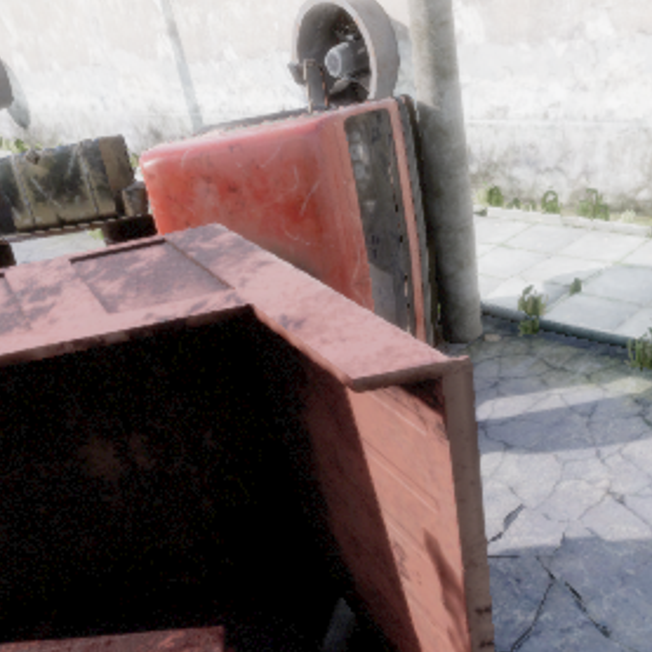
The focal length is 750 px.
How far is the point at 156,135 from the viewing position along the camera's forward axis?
22272 millimetres

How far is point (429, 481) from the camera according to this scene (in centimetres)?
342

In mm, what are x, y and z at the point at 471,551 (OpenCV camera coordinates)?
(684, 1062, 3366)

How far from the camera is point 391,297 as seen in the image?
8193mm

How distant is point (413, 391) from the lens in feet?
10.7

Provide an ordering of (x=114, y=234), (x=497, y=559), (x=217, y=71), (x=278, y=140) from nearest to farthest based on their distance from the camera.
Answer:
(x=497, y=559) → (x=278, y=140) → (x=114, y=234) → (x=217, y=71)

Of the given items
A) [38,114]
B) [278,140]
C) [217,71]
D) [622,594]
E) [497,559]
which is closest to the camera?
[622,594]

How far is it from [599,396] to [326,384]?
16.0 ft

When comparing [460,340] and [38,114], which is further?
[38,114]

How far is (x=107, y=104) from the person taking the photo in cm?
2359

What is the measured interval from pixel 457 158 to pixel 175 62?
13255 mm

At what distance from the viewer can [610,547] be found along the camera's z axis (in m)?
5.98

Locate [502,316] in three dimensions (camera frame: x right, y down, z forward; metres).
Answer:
(2.33, -0.02, 10.18)

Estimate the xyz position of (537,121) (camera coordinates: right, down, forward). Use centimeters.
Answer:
(343, -311, 1323)

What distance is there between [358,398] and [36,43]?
80.9 ft

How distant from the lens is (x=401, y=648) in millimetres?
4739

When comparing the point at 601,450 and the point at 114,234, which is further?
the point at 114,234

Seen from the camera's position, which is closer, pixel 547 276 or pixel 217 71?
pixel 547 276

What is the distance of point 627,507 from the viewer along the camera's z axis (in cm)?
647

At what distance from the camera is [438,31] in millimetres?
8155

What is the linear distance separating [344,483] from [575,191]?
992 cm

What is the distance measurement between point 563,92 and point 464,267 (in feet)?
15.9

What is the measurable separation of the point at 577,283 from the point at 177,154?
574 centimetres
